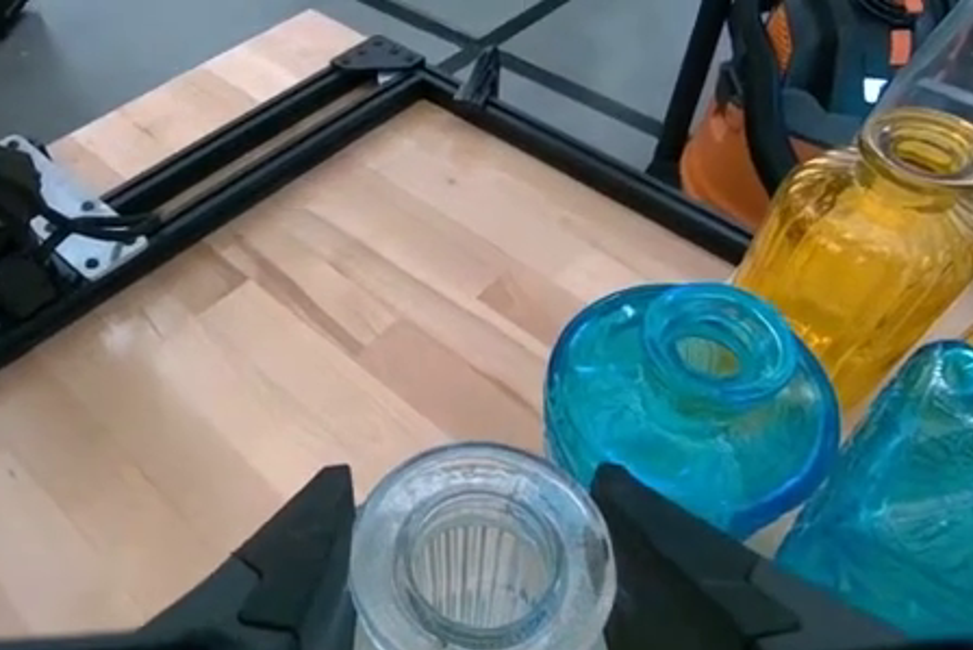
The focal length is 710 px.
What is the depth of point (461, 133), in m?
0.590
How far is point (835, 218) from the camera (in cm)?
20.1
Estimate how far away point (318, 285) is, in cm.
49.7
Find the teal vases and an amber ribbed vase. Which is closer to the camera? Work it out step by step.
Teal vases: pixel (702, 407), depth ≈ 15.5 cm
Amber ribbed vase: pixel (861, 227), depth ≈ 19.8 cm
Depths: 15.5 < 19.8
Answer: teal vases
